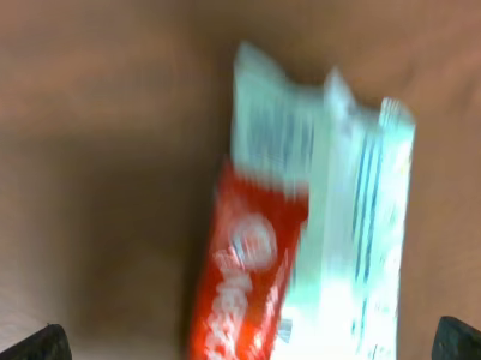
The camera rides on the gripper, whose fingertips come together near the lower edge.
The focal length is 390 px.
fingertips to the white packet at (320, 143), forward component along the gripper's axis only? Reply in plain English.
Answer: Along the gripper's pointing direction, the white packet at (320, 143) lies ahead of the fingertips by 7.5 cm.
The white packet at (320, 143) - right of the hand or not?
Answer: Yes.
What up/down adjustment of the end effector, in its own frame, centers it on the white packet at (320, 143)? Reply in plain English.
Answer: For the arm to point straight at the white packet at (320, 143), its up/down shift in the tool frame is 3.4 cm up.
